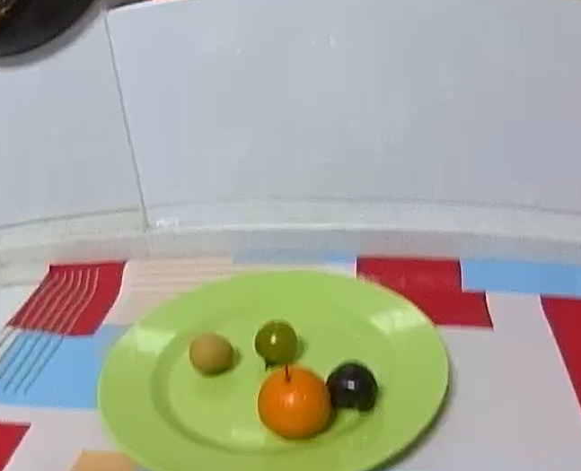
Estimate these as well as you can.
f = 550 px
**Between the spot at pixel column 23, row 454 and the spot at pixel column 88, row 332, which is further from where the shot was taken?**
the spot at pixel column 88, row 332

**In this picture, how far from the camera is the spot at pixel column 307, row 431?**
about 0.278 m

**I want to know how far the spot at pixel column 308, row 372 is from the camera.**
about 0.288 m

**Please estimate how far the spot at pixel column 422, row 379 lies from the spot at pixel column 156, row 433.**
about 0.157 m

